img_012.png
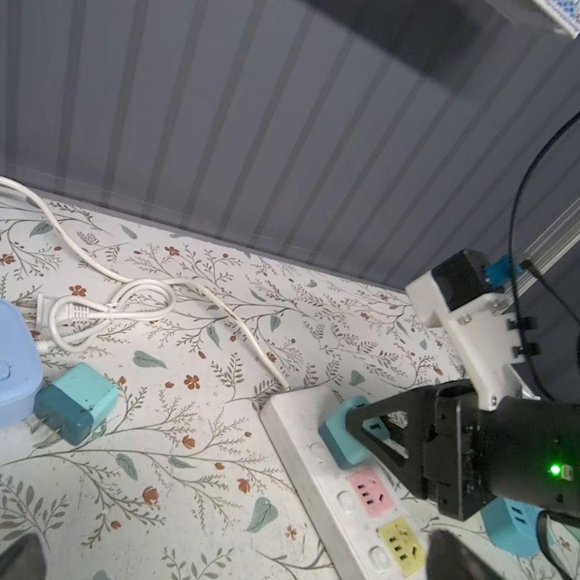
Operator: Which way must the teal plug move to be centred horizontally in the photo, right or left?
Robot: right
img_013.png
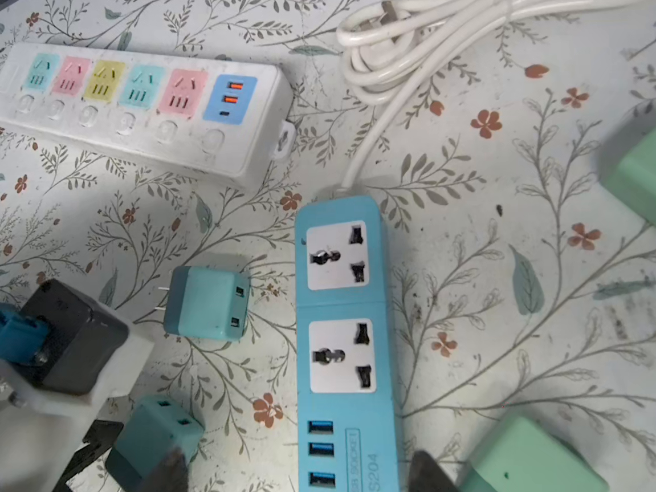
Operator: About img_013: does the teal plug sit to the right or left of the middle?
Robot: left
